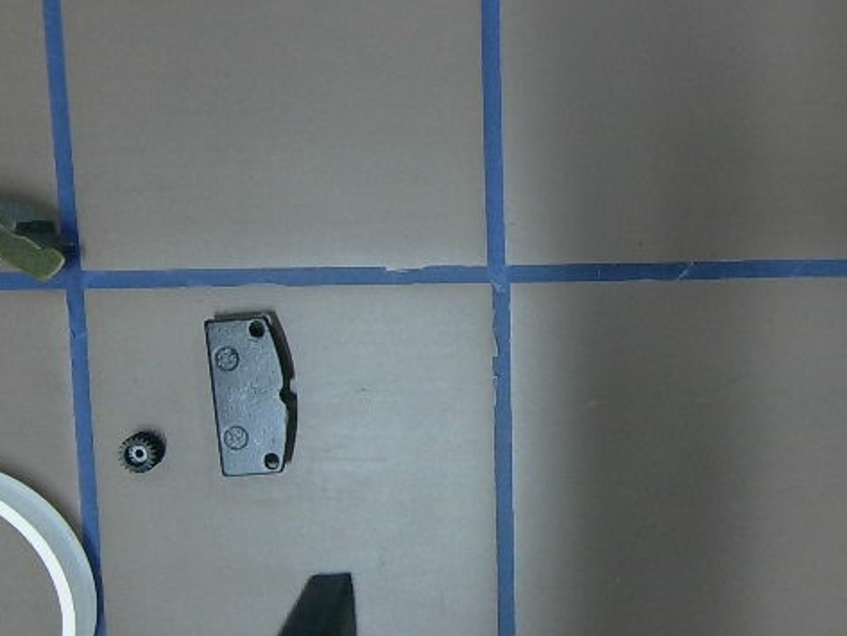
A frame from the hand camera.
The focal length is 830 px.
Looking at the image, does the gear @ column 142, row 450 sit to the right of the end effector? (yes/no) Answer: no
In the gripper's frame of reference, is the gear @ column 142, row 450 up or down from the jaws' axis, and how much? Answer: Down by 6.8 cm.
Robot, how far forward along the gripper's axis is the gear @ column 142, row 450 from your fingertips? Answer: Roughly 29.9 cm.
